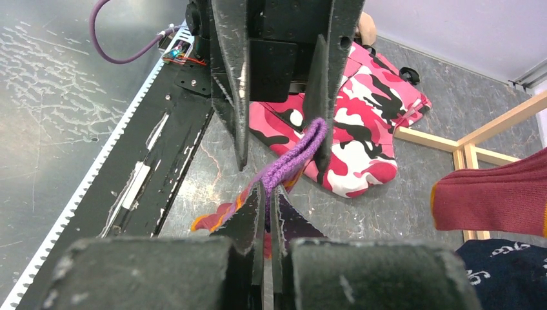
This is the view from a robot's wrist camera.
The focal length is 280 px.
Q1. Of point column 254, row 15 and point column 197, row 141, which has the smaller depth?
A1. point column 254, row 15

Q2. Measure point column 197, row 141 to point column 91, row 231, straight line.
A2. 198 mm

Q3. Need the farther of point column 324, row 117 and point column 350, row 167 from the camera.
A3. point column 350, row 167

Q4. Which one is less deep in the scene, point column 14, row 85 or point column 28, row 291?
A4. point column 28, row 291

